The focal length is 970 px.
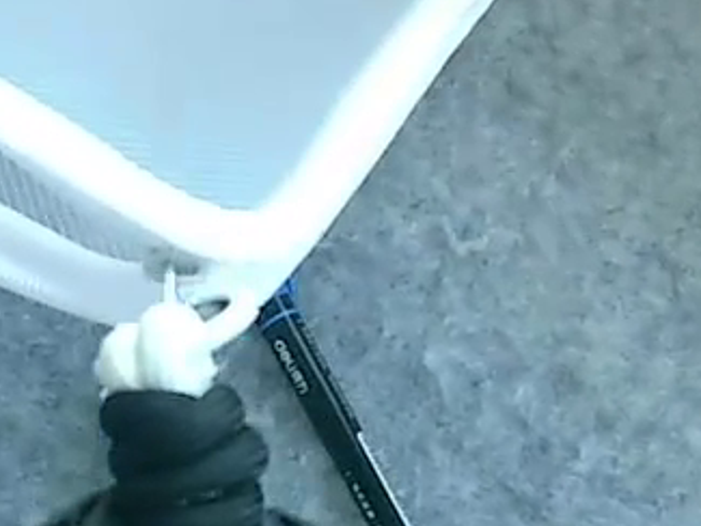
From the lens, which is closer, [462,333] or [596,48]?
[462,333]

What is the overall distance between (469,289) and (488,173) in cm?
3.6

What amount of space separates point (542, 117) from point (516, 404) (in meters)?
0.086

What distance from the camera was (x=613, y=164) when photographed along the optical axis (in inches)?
11.45

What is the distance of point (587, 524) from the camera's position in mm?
252

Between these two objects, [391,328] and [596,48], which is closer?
[391,328]

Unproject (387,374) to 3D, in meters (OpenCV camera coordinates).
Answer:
(0.010, 0.029, 0.257)

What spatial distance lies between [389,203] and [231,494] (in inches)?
6.54

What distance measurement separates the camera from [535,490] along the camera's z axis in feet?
0.831

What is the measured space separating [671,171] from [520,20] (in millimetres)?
62

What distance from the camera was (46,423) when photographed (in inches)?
9.33

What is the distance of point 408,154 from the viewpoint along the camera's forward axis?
28.1 centimetres

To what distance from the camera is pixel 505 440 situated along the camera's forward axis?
0.257 metres

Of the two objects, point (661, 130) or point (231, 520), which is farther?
point (661, 130)

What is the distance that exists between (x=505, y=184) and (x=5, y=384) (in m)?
0.148

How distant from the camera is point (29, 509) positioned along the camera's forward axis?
0.752ft

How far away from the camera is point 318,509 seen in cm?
24.2

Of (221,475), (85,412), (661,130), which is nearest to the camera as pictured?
(221,475)

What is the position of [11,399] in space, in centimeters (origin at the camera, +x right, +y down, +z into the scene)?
(-8.6, 3.4, 23.7)

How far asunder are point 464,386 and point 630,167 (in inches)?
3.29

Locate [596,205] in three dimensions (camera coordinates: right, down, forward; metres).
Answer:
(0.069, -0.016, 0.285)

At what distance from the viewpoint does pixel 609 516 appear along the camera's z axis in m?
0.253

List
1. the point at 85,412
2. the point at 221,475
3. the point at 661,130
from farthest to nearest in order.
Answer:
the point at 661,130
the point at 85,412
the point at 221,475
